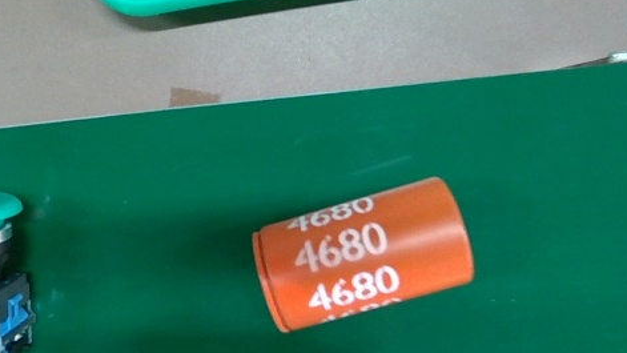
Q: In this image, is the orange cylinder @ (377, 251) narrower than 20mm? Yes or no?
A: no
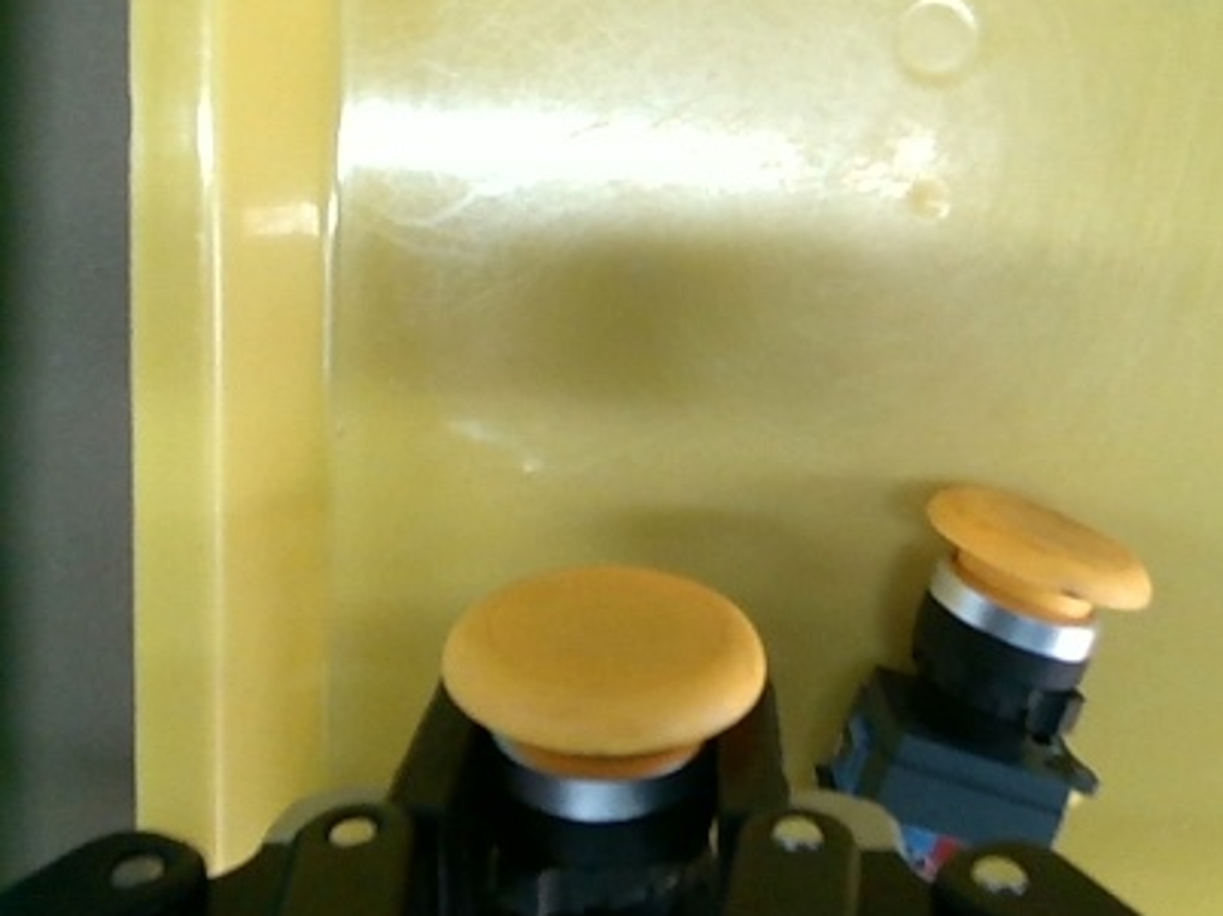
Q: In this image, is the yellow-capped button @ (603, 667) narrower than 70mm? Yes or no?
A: yes
